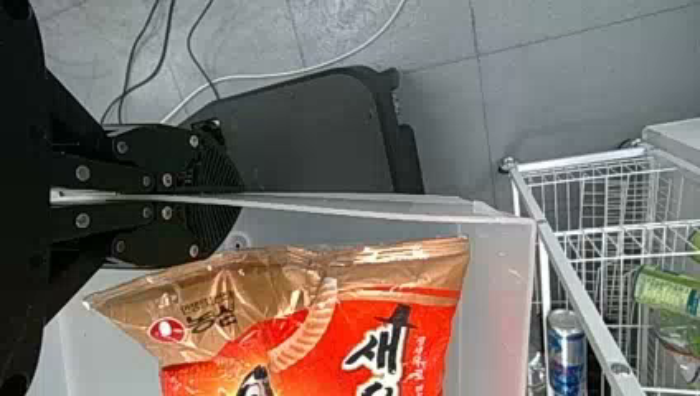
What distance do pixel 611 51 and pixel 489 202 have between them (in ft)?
1.34

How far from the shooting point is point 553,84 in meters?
0.78

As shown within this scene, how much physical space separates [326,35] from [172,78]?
495mm

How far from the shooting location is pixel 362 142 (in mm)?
612

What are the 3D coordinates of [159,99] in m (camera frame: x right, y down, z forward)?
(-0.583, -0.296, 1.087)

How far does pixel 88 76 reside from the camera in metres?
1.13

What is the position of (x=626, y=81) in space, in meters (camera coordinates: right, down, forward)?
(0.582, -0.242, 0.747)

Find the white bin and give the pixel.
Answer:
(504, 289)

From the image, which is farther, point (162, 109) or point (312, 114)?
point (162, 109)

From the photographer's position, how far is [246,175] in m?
0.70

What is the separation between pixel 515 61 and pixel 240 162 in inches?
24.91

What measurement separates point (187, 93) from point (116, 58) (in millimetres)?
257

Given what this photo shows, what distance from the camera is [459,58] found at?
0.82 m

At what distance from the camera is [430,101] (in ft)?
2.85

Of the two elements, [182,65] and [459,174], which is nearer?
[459,174]

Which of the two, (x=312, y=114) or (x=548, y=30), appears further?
(x=548, y=30)

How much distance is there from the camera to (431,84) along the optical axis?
0.85m

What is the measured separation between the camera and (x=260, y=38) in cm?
93.5
